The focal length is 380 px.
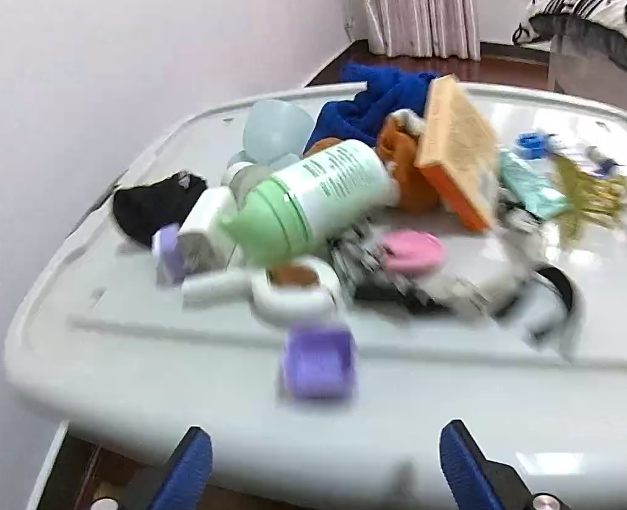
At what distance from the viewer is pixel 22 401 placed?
0.216 meters

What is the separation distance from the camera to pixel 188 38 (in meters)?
0.745

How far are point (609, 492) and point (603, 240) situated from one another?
172 millimetres

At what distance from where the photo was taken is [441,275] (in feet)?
0.670

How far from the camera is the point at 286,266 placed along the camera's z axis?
21.0cm

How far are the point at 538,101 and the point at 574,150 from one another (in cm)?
15.0

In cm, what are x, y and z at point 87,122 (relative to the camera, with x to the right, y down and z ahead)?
(-37.6, -24.5, 53.9)

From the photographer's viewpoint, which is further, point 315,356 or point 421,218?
point 421,218

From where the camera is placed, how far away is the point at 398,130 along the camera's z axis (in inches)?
9.17

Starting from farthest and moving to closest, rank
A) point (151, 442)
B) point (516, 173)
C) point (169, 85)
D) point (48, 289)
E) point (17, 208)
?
point (169, 85) → point (17, 208) → point (48, 289) → point (516, 173) → point (151, 442)

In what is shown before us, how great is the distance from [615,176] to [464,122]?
0.481 ft

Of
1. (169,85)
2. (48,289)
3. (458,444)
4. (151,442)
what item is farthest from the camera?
(169,85)

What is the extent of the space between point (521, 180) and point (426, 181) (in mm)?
88

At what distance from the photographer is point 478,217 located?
0.745 ft

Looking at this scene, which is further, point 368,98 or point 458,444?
point 368,98

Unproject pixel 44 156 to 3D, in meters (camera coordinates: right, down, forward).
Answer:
(-0.407, -0.175, 0.467)

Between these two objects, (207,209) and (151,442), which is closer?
(151,442)

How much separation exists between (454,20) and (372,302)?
2030 mm

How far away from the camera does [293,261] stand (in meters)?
0.210

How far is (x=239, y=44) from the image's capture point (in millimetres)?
945

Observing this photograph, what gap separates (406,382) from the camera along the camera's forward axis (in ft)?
0.545

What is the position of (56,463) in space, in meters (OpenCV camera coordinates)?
(-0.431, 0.311, 0.449)

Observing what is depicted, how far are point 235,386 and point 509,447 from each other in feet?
0.438
